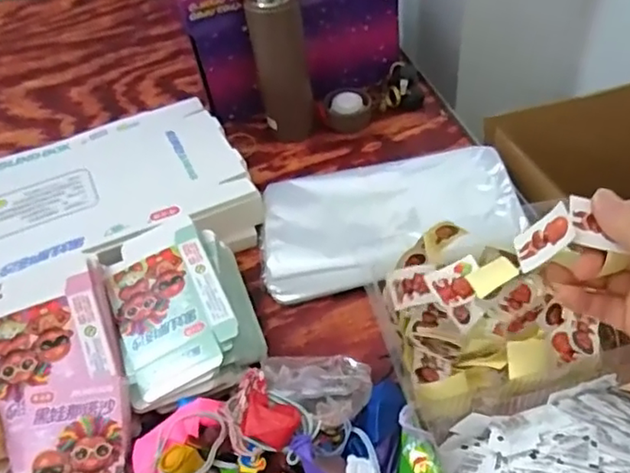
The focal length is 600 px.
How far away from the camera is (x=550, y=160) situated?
0.74 metres

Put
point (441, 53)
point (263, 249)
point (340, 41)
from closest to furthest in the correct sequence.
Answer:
point (263, 249)
point (340, 41)
point (441, 53)

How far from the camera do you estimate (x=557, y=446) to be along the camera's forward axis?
1.282ft

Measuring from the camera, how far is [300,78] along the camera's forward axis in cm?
68.8

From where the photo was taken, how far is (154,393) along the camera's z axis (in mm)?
456

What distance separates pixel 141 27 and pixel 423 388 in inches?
29.90

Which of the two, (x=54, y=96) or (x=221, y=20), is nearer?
(x=221, y=20)

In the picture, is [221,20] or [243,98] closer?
[221,20]

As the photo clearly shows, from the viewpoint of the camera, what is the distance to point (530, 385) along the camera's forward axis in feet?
1.45

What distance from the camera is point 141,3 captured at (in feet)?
3.34

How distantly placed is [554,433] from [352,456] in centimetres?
13.8

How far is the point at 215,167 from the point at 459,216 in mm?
245

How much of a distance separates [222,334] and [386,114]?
386mm

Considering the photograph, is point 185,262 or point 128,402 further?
point 185,262

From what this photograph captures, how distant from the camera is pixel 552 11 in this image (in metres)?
0.99

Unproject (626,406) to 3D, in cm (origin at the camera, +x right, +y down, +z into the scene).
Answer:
(22.0, 12.0, 41.4)

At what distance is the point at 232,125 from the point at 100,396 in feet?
1.34

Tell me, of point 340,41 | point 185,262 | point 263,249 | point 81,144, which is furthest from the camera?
point 340,41

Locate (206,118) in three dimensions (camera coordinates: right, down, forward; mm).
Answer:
(-118, -129, 668)

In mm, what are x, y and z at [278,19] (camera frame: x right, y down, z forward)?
(-37, -225, 631)

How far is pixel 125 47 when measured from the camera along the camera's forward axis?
0.93 m

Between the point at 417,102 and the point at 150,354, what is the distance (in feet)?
1.50

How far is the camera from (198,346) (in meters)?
0.47
